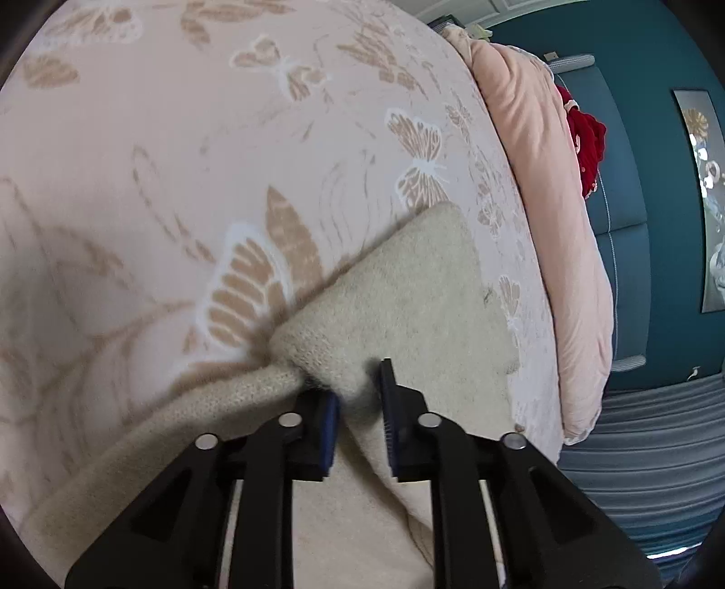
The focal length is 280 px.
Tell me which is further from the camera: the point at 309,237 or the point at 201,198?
the point at 309,237

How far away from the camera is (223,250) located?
10.5cm

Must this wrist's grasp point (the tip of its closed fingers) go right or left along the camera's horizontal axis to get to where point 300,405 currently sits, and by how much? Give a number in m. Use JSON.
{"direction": "left", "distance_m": 0.021}

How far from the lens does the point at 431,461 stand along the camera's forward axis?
6.5cm

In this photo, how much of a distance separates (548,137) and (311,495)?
762 mm

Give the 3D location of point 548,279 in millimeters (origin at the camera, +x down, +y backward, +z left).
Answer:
(-41, -633, -505)

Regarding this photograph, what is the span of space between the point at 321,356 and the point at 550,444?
44.82 inches

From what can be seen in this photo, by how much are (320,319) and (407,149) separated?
174 mm

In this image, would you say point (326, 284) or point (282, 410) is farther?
point (326, 284)

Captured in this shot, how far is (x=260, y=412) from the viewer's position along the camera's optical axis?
96 millimetres

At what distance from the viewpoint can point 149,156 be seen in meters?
0.079

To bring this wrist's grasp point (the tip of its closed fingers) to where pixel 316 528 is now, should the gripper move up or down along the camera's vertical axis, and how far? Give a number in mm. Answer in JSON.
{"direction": "down", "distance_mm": 91}

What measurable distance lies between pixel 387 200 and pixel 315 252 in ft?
0.251

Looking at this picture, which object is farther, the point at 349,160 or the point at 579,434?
the point at 579,434

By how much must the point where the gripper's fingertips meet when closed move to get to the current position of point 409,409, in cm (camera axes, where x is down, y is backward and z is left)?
(0.4, 4.4, -1.6)

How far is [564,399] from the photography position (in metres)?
0.901

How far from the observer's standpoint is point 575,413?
0.943 metres

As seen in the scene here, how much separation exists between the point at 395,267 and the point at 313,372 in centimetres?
8.4

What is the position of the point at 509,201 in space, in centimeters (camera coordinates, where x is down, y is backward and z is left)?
(-17.4, -45.2, -27.6)

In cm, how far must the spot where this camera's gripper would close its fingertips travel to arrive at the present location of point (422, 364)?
5.3

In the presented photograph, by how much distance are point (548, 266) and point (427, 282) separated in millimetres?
623

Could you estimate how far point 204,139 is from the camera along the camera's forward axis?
0.097 metres

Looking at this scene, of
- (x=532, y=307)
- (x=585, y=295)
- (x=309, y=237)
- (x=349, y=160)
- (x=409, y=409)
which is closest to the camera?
(x=409, y=409)

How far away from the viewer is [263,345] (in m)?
0.116

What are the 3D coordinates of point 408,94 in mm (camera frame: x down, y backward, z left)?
(-206, -230, -48)

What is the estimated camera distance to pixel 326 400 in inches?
3.71

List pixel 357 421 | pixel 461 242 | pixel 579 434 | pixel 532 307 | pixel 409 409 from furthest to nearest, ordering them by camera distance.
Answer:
1. pixel 579 434
2. pixel 532 307
3. pixel 461 242
4. pixel 357 421
5. pixel 409 409
